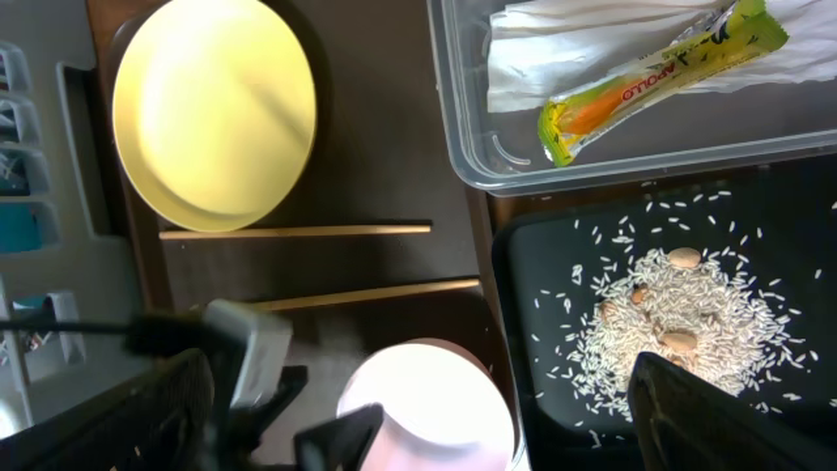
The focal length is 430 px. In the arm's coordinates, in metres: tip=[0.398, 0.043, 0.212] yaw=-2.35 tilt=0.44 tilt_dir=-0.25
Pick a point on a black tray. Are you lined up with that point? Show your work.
Black tray: pixel (782, 198)
Spot straight below the gripper: (485, 266)
Offset right in the image ≈ 0.181 m
Offset up in the image ≈ 0.048 m
Image right, in the arm's axes = (cos(yaw), sin(yaw)) = (cos(-2.35), sin(-2.35)) = (-0.703, -0.711)
Image up, in the arm's axes = (-sin(yaw), cos(yaw)) = (0.711, -0.703)
Move = offset right × image right + offset up × image up = 0.181 × (-0.703, -0.711) + 0.048 × (0.711, -0.703) = (-0.093, -0.162) m
Goal = tip + move = (0.398, 0.043) + (-0.093, -0.162) = (0.305, -0.119) m
Distance to move = √((-0.093)² + (-0.162)²) = 0.187 m
Lined up (within 0.02 m)? 0.187 ≥ 0.02, so no
